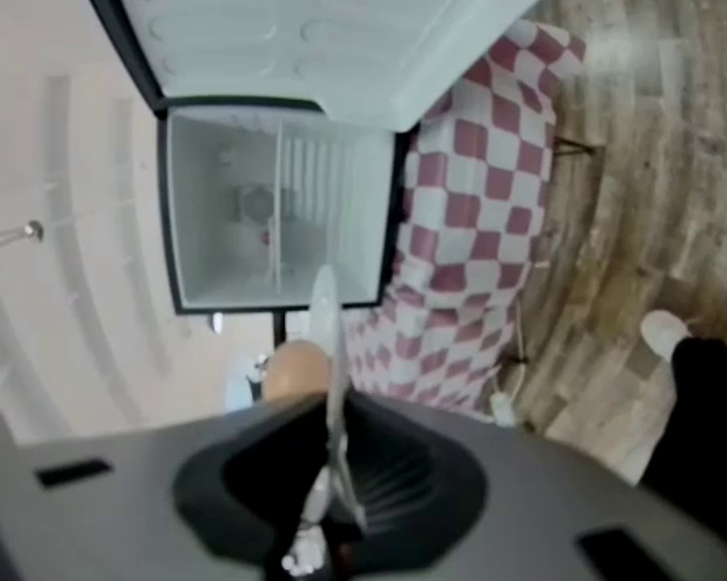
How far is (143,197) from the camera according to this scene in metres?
2.83

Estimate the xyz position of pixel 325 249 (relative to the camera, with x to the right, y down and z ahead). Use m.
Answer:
(-0.110, -0.118, 0.694)

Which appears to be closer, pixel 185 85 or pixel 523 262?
pixel 185 85

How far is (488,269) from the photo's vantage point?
51.4cm

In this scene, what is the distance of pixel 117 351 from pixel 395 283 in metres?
4.29

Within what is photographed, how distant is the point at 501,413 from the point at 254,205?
1361mm

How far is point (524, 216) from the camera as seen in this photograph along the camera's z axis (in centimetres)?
50.5

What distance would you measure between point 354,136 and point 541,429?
1314 mm

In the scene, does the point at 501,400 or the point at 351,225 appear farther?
the point at 501,400

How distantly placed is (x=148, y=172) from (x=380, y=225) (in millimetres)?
4402

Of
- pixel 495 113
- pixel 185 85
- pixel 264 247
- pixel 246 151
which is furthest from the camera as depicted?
pixel 264 247

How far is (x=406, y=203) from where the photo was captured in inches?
19.66

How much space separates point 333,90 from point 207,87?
0.604 feet

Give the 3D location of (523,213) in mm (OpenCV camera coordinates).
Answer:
(364, -167, 500)

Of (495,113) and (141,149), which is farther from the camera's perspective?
(141,149)

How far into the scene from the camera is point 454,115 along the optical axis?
1.158 feet

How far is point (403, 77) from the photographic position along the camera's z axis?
0.28 metres

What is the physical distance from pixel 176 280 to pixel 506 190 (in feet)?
2.26

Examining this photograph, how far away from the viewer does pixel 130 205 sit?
269.2cm

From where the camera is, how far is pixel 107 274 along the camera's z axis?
7.898 ft

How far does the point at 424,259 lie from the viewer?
46.2 cm

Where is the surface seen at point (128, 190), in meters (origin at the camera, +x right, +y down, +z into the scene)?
(-3.578, -1.512, 2.599)

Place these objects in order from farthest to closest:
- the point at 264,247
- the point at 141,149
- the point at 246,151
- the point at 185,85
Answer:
the point at 141,149
the point at 264,247
the point at 246,151
the point at 185,85
